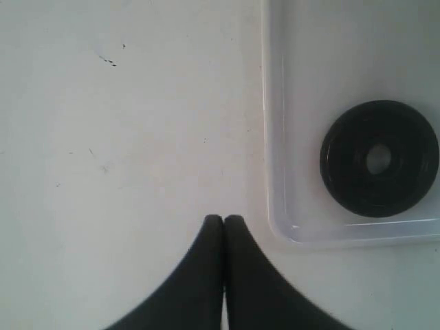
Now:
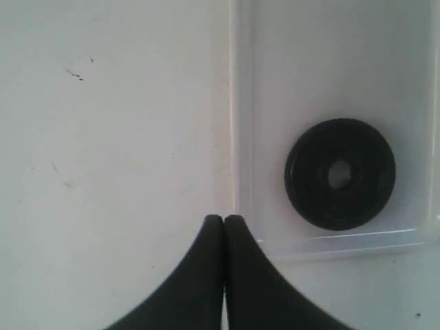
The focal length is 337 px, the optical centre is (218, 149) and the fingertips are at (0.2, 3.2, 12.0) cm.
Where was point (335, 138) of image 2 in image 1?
[373, 121]
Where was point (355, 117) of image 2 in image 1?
[395, 99]
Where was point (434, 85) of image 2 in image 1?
out of view
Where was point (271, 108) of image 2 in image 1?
[305, 92]
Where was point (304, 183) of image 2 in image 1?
[341, 169]
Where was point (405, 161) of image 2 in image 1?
out of view
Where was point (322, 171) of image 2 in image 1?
[360, 156]
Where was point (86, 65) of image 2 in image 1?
[118, 51]
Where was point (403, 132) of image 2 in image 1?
out of view
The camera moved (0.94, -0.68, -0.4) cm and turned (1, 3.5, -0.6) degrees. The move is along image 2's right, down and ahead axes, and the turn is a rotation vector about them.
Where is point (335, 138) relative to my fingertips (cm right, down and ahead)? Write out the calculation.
In image 1: (373, 121)
Lens distortion: small, but the parallax is too slight for a reliable depth
Depth by eye ≈ 27.0 cm
Right of the camera = (x - centre x) * depth / focal length = (335 - 218) * 27.0 / 337 = 9.4 cm
Down from the camera = (y - centre y) * depth / focal length = (138 - 149) * 27.0 / 337 = -0.9 cm
From the fingertips = (right, down, depth) - fingertips = (9.4, -0.9, 27.0) - (0.2, 3.2, 12.0) = (9.2, -4.1, 15.0) cm
Between the fingers? no
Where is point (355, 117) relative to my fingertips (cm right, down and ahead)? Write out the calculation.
In image 1: (395, 99)
Lens distortion: small, but the parallax is too slight for a reliable depth
Depth by eye ≈ 28.3 cm
Right of the camera = (x - centre x) * depth / focal length = (355 - 218) * 28.3 / 337 = 11.5 cm
Down from the camera = (y - centre y) * depth / focal length = (117 - 149) * 28.3 / 337 = -2.7 cm
From the fingertips = (right, down, depth) - fingertips = (11.5, -2.7, 28.3) - (0.2, 3.2, 12.0) = (11.3, -5.9, 16.3) cm
Between the fingers? no
